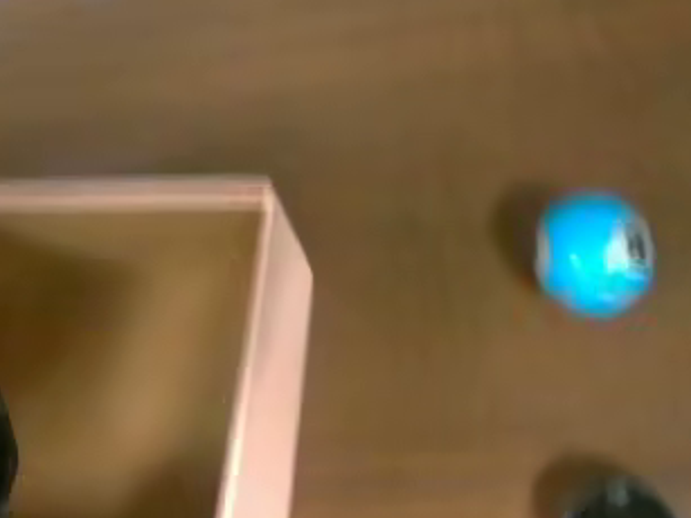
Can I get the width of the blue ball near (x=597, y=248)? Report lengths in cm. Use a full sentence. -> For the blue ball near (x=597, y=248), the width is 5.6 cm.
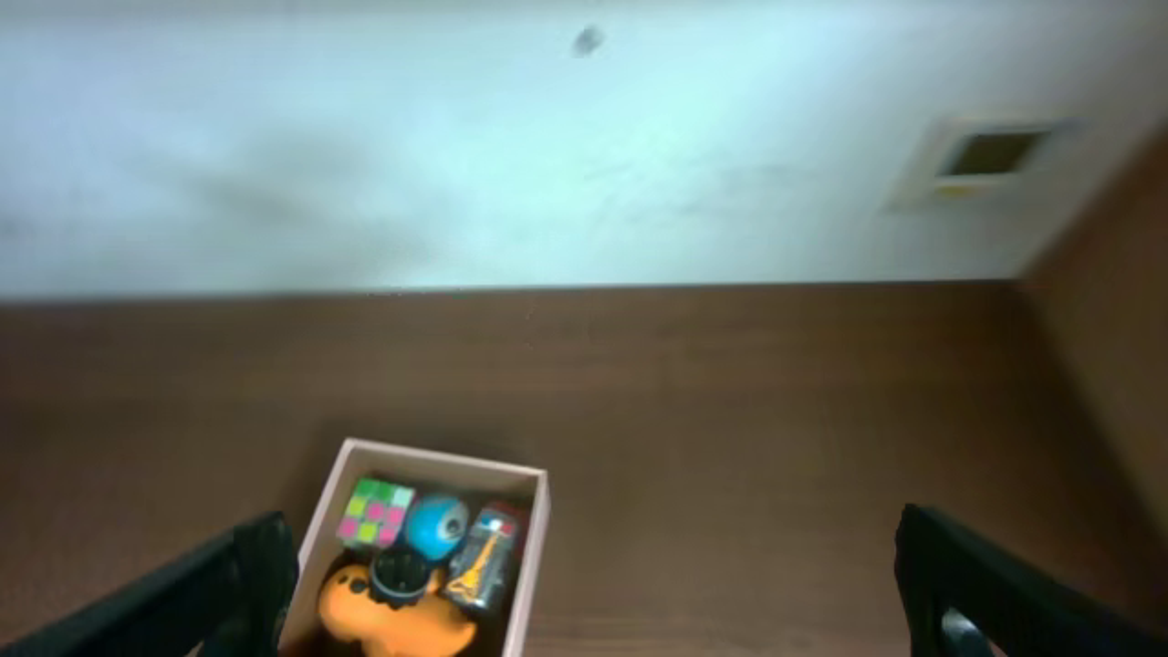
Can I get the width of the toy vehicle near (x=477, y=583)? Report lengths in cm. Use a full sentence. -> For the toy vehicle near (x=477, y=583), the width is 4.3 cm.
